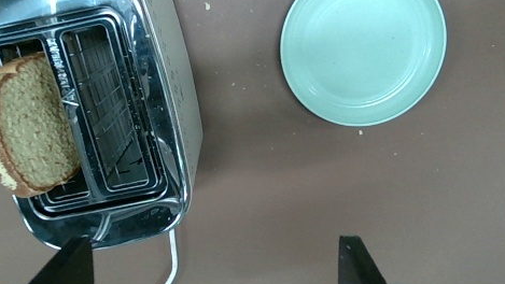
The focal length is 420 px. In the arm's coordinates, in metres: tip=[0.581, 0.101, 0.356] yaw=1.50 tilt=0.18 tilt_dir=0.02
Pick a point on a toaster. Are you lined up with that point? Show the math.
Toaster: pixel (100, 15)
Spot straight below the gripper: (230, 60)
Gap right in the image ≈ -0.095 m
Gap up in the image ≈ 0.075 m
Image right, in the arm's axes = (cos(yaw), sin(yaw)) = (cos(1.50), sin(1.50)) = (0.071, 0.997)
Image up, in the arm's axes = (-sin(yaw), cos(yaw)) = (-0.997, 0.071)
Move = gap right * image right + gap up * image up = -0.095 * (0.071, 0.997) + 0.075 * (-0.997, 0.071) = (-0.082, -0.089) m
Target = tip + move = (0.581, 0.101) + (-0.082, -0.089) = (0.499, 0.012) m
Distance to move = sqrt((-0.082)^2 + (-0.089)^2) = 0.121 m
Lined up (within 0.02 m)? 0.121 >= 0.02, so no
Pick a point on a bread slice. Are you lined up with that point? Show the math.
Bread slice: pixel (18, 114)
Spot straight below the gripper: (230, 60)
Gap right in the image ≈ -0.155 m
Gap up in the image ≈ 0.005 m (measured in the arm's xy plane; from this camera angle, the point appears below the landing spot)
Image right, in the arm's axes = (cos(yaw), sin(yaw)) = (cos(1.50), sin(1.50)) = (0.071, 0.997)
Image up, in the arm's axes = (-sin(yaw), cos(yaw)) = (-0.997, 0.071)
Move = gap right * image right + gap up * image up = -0.155 * (0.071, 0.997) + 0.005 * (-0.997, 0.071) = (-0.016, -0.154) m
Target = tip + move = (0.581, 0.101) + (-0.016, -0.154) = (0.565, -0.053) m
Distance to move = sqrt((-0.016)^2 + (-0.154)^2) = 0.155 m
Lined up (within 0.02 m)? 0.155 >= 0.02, so no
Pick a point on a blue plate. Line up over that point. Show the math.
Blue plate: pixel (363, 39)
Spot straight below the gripper: (230, 60)
Gap right in the image ≈ 0.164 m
Gap up in the image ≈ 0.025 m
Image right, in the arm's axes = (cos(yaw), sin(yaw)) = (cos(1.50), sin(1.50)) = (0.071, 0.997)
Image up, in the arm's axes = (-sin(yaw), cos(yaw)) = (-0.997, 0.071)
Move = gap right * image right + gap up * image up = 0.164 * (0.071, 0.997) + 0.025 * (-0.997, 0.071) = (-0.013, 0.165) m
Target = tip + move = (0.581, 0.101) + (-0.013, 0.165) = (0.568, 0.266) m
Distance to move = sqrt((-0.013)^2 + 0.165^2) = 0.166 m
Already lined up (within 0.02 m)? 0.166 >= 0.02, so no
